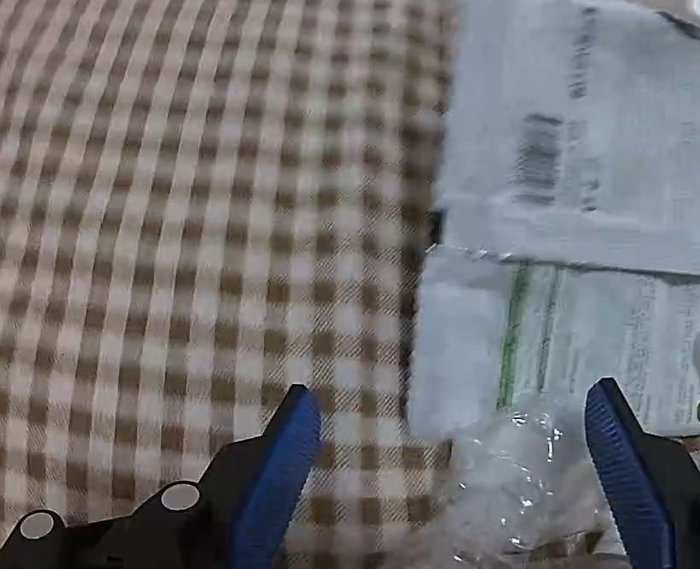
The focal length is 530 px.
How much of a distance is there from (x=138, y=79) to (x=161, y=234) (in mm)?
52

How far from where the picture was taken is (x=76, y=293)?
11.7cm

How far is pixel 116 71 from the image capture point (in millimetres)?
139

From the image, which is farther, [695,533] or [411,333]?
[411,333]

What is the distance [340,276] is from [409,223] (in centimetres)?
2.4

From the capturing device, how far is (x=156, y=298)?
0.12 metres

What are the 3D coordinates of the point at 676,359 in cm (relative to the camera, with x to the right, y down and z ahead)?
(9.8, 2.4, 13.8)

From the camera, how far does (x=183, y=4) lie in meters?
0.15

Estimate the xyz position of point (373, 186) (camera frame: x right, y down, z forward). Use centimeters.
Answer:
(0.6, -2.6, 13.9)

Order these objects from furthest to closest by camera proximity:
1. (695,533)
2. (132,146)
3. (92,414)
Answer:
1. (132,146)
2. (92,414)
3. (695,533)

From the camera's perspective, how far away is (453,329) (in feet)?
0.41

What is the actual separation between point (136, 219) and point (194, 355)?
0.04 meters

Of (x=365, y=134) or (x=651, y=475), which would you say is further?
(x=365, y=134)

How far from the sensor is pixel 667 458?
0.08 m

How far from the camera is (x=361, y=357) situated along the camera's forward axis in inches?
4.88

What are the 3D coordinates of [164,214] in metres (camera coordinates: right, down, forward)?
(-0.047, -0.017, 0.127)

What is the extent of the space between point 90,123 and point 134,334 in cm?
6.2

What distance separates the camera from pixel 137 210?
0.13m

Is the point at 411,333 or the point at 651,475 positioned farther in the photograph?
the point at 411,333

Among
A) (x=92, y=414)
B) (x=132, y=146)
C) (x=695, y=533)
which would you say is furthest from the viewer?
(x=132, y=146)

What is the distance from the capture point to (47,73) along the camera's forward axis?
0.14 metres

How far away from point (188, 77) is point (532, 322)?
0.389ft

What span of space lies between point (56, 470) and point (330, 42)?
14.3 centimetres
